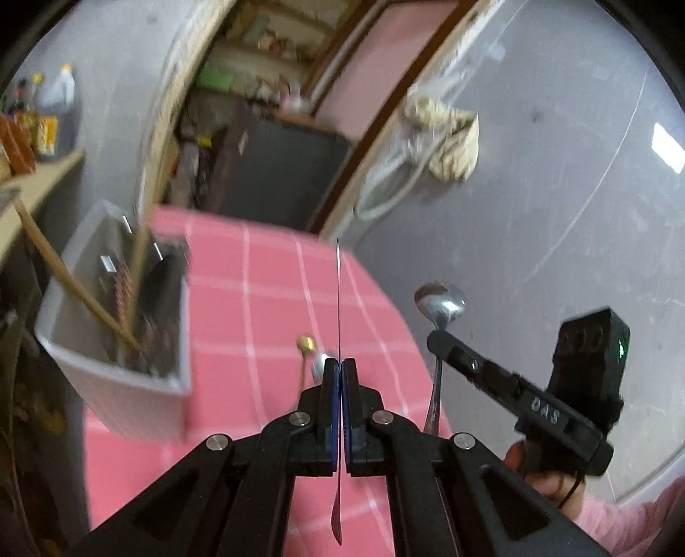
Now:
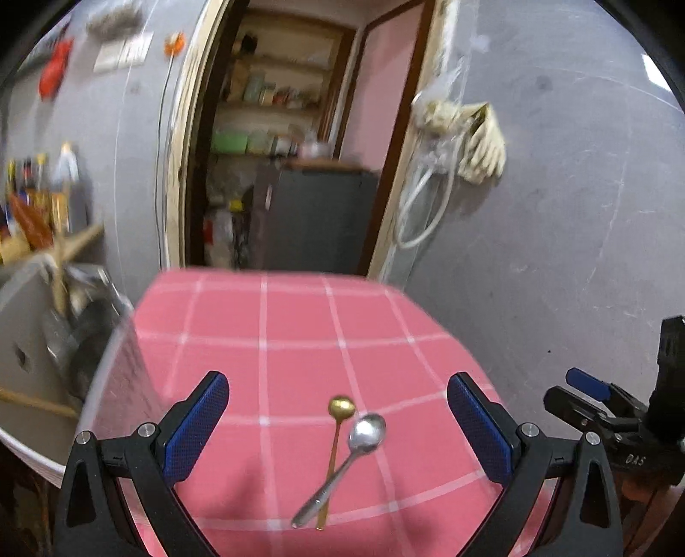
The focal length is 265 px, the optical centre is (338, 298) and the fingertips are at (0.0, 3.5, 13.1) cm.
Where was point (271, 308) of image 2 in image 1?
[253, 257]
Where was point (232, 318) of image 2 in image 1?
[220, 261]
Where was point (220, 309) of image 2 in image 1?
[210, 252]
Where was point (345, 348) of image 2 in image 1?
[310, 301]
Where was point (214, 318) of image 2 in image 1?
[205, 259]
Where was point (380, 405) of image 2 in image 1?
[335, 350]
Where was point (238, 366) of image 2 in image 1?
[226, 302]
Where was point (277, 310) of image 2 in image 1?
[257, 259]
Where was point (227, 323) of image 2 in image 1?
[216, 265]
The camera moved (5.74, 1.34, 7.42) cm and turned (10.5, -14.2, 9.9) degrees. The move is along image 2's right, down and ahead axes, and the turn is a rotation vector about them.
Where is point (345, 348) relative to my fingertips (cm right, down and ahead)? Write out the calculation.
Same point in image 1: (310, 301)
Lens distortion: small
With the camera's turn undone = (310, 301) rotated by (-10.5, 14.2, -9.9) degrees = (381, 350)
Parallax in x = 381 - 345 = 36 px
Pixels from centre = 381 - 338 = 43 px
Depth = (focal length * move right - pixels from centre * move ahead) / parallax = (265 * 5.74 - 43 * 7.42) / 36 = (1521.1 - 319.06) / 36 = 1202.04 / 36 = 33.4 cm
Right of the camera = (x - centre x) * depth / focal length = (345 - 338) * 33.4 / 265 = 0.9 cm
Down from the camera = (y - centre y) * depth / focal length = (348 - 298) * 33.4 / 265 = 6.3 cm
Offset = (right, down, depth) - fingertips = (0.9, 6.3, 33.4) - (0.0, 3.5, 13.1) = (0.9, 2.8, 20.3) cm
Would closing now pinch that exact spot? no
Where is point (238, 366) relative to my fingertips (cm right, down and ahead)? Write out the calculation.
Same point in image 1: (226, 302)
Lens distortion: small
With the camera's turn undone = (226, 302) rotated by (-10.5, 14.2, -9.9) degrees = (302, 362)
Parallax in x = 302 - 238 = 64 px
Pixels from centre = 302 - 338 = -36 px
Depth = (focal length * move right - pixels from centre * move ahead) / parallax = (265 * 5.74 - (-36) * 7.42) / 64 = (1521.1 - (-267.12)) / 64 = 1788.22 / 64 = 27.9 cm
Right of the camera ~ -11.5 cm
Down from the camera ~ 7.8 cm
Offset = (right, down, depth) - fingertips = (-11.5, 7.8, 27.9) - (0.0, 3.5, 13.1) = (-11.5, 4.3, 14.8) cm
Would closing now pinch that exact spot? no
